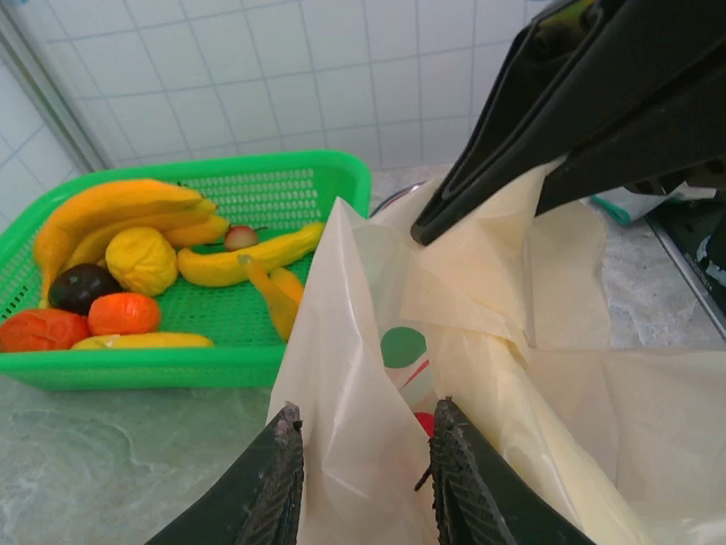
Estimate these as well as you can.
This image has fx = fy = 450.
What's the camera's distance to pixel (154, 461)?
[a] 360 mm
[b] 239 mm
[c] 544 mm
a
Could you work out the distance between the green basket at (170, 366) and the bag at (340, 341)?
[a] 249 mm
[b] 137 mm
a
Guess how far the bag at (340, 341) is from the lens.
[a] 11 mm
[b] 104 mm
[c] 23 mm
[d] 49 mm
b
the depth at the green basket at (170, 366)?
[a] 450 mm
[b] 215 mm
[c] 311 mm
c
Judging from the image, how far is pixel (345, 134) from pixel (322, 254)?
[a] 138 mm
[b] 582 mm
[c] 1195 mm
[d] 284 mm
b
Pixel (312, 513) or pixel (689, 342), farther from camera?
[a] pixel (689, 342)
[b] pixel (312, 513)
a
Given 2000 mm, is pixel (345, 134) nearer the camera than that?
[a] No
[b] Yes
b
